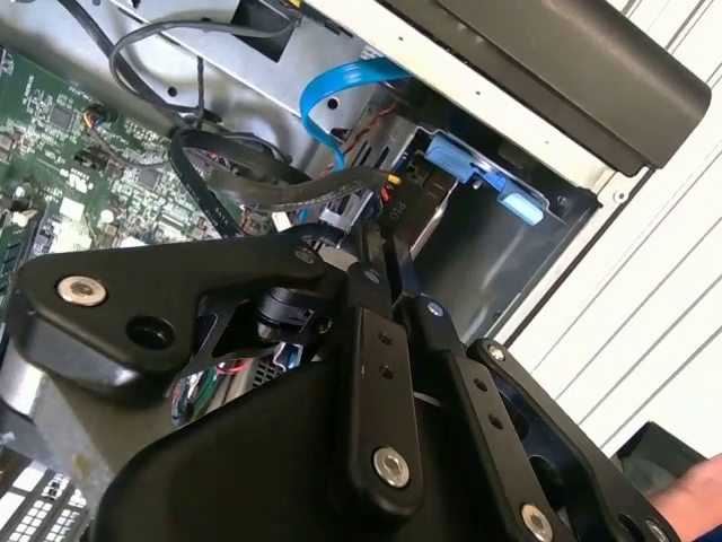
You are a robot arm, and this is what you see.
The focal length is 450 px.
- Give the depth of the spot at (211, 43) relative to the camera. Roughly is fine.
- 19 centimeters.
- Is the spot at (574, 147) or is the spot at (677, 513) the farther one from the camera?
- The spot at (677, 513).
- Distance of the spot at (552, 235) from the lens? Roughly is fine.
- 17 centimeters.
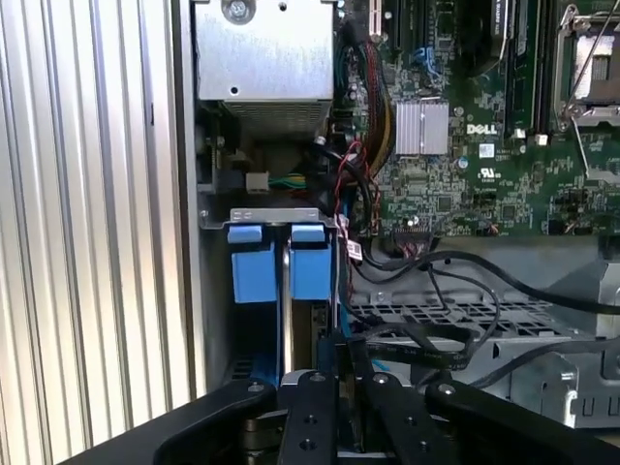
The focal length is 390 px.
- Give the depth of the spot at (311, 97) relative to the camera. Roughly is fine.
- 18 centimeters.
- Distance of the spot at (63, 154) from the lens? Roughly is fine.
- 33 centimeters.
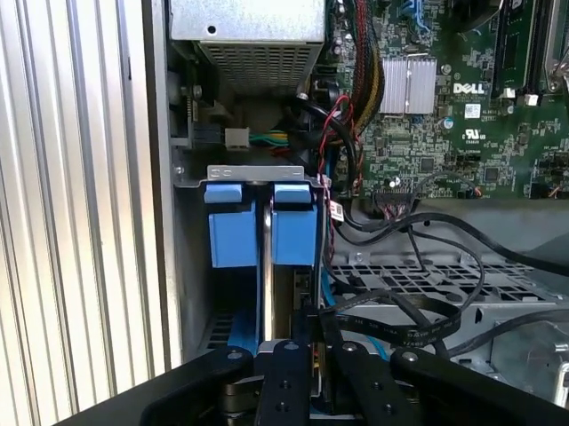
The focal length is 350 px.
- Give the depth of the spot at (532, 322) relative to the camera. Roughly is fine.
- 20 centimeters.
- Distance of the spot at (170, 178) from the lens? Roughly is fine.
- 15 centimeters.
